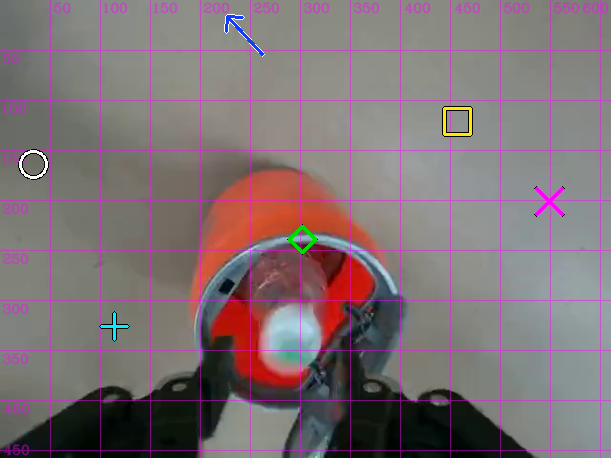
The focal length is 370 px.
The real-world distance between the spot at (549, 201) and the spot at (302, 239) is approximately 43.8 cm.
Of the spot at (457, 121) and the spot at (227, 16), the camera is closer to the spot at (227, 16).
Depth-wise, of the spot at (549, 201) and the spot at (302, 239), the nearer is the spot at (302, 239).
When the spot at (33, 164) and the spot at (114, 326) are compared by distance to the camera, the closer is the spot at (33, 164).
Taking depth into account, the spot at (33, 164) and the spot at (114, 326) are 21.7 cm apart.
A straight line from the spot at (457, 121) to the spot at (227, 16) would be 29.6 cm long.
